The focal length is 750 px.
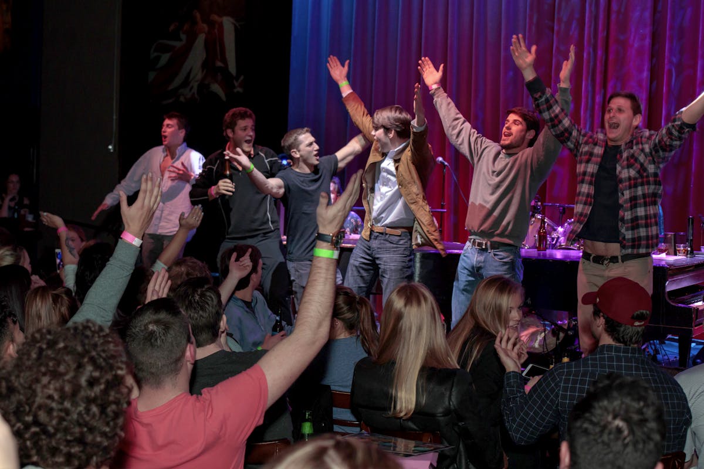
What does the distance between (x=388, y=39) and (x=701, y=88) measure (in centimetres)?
355

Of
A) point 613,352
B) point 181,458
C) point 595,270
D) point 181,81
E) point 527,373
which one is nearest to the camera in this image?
point 181,458

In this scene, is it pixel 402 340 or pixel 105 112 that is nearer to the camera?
pixel 402 340

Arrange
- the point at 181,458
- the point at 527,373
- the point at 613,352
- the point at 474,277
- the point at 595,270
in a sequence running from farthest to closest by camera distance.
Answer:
the point at 474,277, the point at 595,270, the point at 527,373, the point at 613,352, the point at 181,458

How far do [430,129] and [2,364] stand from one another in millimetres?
7812

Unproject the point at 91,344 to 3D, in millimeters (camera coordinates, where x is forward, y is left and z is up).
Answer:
(1422, 494, -208)

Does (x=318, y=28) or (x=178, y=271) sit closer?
(x=178, y=271)

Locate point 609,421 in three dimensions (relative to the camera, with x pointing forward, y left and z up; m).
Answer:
(1.46, -0.50, -0.36)

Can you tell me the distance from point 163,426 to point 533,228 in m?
4.88

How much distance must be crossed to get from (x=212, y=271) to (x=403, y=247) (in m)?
3.76

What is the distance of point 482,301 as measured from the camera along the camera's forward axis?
3383 mm

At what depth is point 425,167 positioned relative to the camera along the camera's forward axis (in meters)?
5.23

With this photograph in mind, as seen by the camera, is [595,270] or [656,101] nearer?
[595,270]

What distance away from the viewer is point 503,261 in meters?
4.87

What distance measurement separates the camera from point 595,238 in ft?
13.9

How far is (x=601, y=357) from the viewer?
256cm

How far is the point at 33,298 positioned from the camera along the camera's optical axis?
3305 millimetres

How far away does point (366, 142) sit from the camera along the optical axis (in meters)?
6.35

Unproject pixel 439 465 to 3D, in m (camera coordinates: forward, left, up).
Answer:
(2.75, -0.32, -0.84)

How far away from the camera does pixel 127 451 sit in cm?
194

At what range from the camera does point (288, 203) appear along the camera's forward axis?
5824mm

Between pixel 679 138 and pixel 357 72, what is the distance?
5781 mm

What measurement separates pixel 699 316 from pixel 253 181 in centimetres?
312
